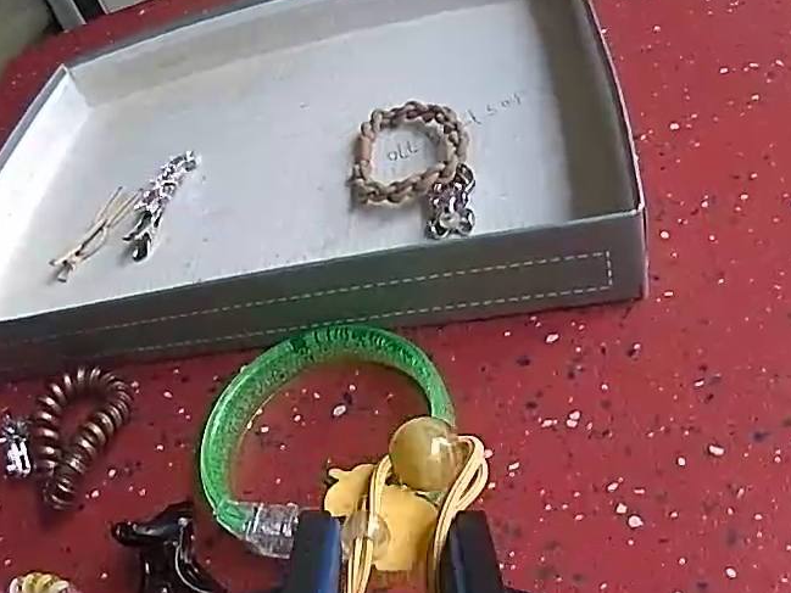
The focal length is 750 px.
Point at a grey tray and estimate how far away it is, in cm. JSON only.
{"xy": [268, 87], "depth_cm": 35.6}
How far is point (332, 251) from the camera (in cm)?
26.6
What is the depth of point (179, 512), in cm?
21.3
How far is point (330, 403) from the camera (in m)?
0.231
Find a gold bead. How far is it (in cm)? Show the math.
Pixel: (423, 454)
Endpoints: (409, 488), (443, 420)
Span in the image = √((443 − 409)² + (488 − 420)²) = 76 px
Real span ≈ 1.4 cm
Distance = focal length × real span / span in the image = 750 × 1.4 / 76 = 13.8 cm
